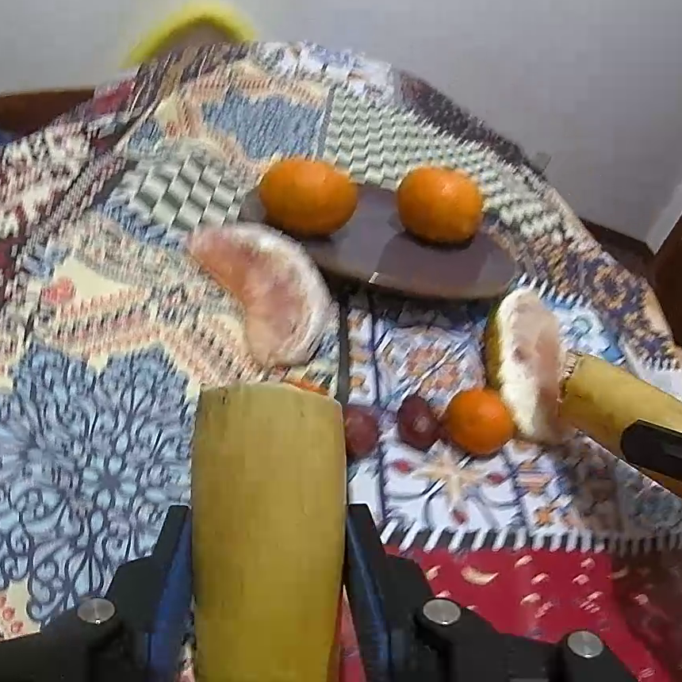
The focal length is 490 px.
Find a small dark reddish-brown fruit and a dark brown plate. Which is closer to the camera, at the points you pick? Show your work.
Small dark reddish-brown fruit: pixel (418, 423), depth ≈ 21.0 cm
Dark brown plate: pixel (369, 250), depth ≈ 30.9 cm
Depths: 21.0 < 30.9
Closer to the camera: small dark reddish-brown fruit
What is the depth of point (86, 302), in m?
0.215
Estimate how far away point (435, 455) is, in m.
0.209
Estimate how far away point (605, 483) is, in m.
0.207
